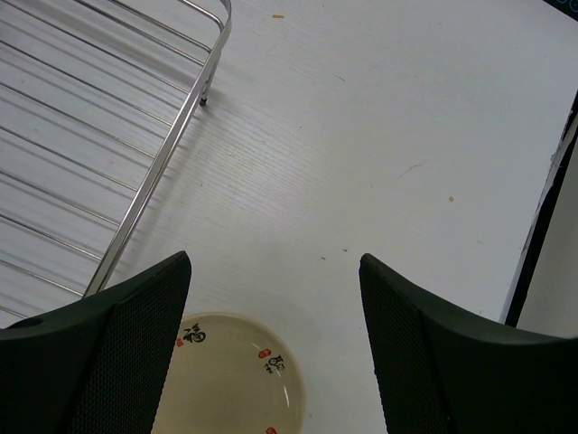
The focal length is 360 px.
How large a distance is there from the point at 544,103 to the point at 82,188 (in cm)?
46.8

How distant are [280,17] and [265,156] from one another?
0.450 feet

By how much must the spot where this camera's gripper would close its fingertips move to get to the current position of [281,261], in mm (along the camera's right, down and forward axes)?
(-1, 19, 171)

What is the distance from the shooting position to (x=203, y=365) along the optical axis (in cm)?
29.9

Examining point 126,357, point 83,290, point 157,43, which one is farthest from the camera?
point 157,43

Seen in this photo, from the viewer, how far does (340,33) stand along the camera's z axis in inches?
13.59

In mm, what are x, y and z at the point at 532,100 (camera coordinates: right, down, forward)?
(261, -130, 375)

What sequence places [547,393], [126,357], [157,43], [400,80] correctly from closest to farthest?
[547,393] < [126,357] < [157,43] < [400,80]

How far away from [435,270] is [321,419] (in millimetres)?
175

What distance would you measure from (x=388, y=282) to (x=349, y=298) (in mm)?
226

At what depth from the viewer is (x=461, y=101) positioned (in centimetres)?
36.1

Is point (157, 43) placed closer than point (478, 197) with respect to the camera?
Yes

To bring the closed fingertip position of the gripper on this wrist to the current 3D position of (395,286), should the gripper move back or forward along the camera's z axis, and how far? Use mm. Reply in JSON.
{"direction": "back", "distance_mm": 44}

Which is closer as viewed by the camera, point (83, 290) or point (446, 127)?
point (83, 290)

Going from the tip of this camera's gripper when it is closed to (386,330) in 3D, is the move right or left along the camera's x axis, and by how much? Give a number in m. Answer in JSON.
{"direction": "right", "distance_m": 0.037}

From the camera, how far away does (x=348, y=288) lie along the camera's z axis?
1.078 feet

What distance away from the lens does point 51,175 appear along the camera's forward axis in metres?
0.294

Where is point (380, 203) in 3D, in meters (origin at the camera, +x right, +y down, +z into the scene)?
(0.088, -0.018, 0.339)

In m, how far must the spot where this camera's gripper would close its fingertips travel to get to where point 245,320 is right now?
0.168

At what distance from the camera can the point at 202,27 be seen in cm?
32.3

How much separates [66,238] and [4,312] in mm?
74

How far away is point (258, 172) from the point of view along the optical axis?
1.059 ft

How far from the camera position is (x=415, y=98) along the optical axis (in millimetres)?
353

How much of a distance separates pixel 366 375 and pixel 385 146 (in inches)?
8.58

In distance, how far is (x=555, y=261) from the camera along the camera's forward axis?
0.369m

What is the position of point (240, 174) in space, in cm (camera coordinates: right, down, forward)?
(-4.4, -4.3, 32.0)

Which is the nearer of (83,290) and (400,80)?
(83,290)
